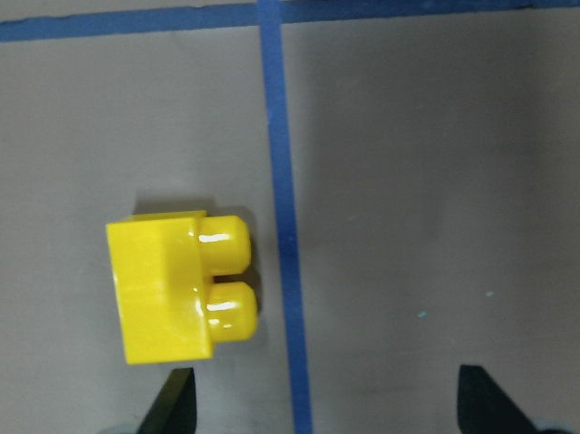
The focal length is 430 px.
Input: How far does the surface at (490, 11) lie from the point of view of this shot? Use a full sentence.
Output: Seen from the camera, the surface at (490, 11) lies at a depth of 19.8 centimeters.
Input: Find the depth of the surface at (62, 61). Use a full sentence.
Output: The surface at (62, 61) sits 19.8 centimeters from the camera.
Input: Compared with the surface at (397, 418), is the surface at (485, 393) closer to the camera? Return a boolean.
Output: true
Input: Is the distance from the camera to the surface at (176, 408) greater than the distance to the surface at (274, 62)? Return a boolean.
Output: false
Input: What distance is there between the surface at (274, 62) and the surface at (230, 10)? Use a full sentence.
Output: Between the surface at (274, 62) and the surface at (230, 10), the distance is 3.0 centimeters.
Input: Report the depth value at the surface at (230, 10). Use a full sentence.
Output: The distance between the lens and the surface at (230, 10) is 19.5 centimeters.
